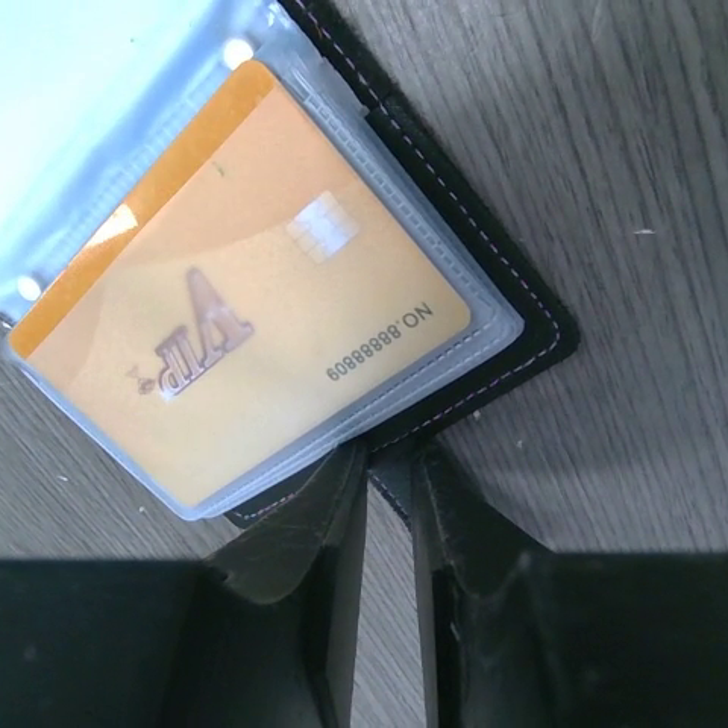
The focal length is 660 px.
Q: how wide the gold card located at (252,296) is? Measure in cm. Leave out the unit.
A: 5
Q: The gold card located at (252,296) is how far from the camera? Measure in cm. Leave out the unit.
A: 12
